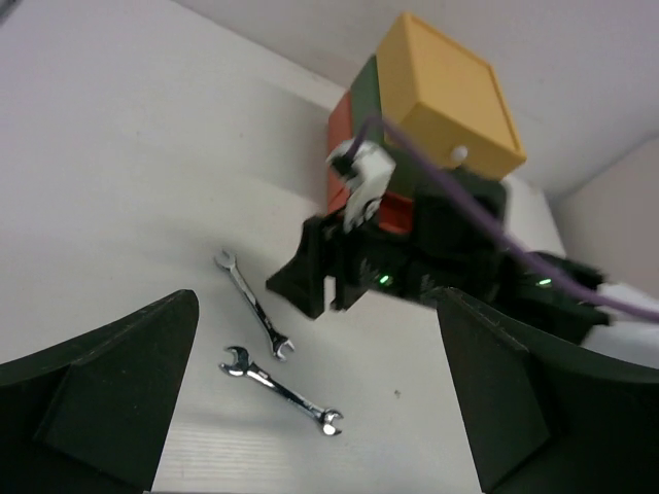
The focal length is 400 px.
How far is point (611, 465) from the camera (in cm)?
6.2
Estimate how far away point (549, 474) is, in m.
0.077
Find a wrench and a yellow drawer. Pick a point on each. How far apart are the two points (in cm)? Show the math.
Wrench: at (224, 259), depth ≈ 47.7 cm
Yellow drawer: at (440, 92), depth ≈ 49.0 cm
Offset in the image plane ≈ 33.0 cm
Depth offset = 49.0 - 47.7 = 1.3 cm
Distance = sqrt(offset in the image plane^2 + depth offset^2) = sqrt(33.0^2 + 1.3^2) = 33.0 cm
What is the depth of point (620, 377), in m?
0.064
